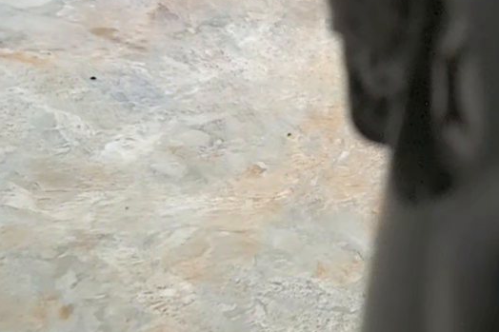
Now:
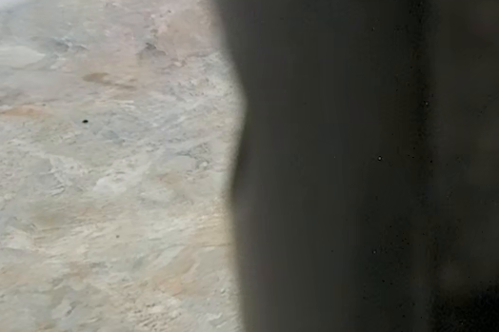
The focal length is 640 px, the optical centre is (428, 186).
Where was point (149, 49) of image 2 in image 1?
[161, 10]
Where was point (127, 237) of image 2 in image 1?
[136, 210]
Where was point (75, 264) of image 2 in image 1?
[81, 233]
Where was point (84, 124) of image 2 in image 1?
[91, 80]
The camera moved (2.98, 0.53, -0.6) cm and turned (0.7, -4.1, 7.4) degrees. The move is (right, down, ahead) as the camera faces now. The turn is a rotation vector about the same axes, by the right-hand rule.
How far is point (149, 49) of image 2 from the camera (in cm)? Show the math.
In image 1: (161, 10)
Lens distortion: small, but non-square pixels can throw off triangulation
Depth by eye ≈ 37.8 cm
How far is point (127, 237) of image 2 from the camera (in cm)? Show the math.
In image 1: (136, 210)
Lens distortion: small
Without the rotation = (136, 210) rotated by (-0.7, 4.1, -7.4) degrees = (195, 250)
Shift in x = 195 - 127 = 68 px
Pixels from centre = 195 - 428 = -233 px
Depth = (focal length * move right - pixels from centre * move ahead) / shift = (640 * 2.98 - (-233) * (-0.6)) / 68 = (1907.2 - 139.8) / 68 = 1767.4 / 68 = 26.0 cm
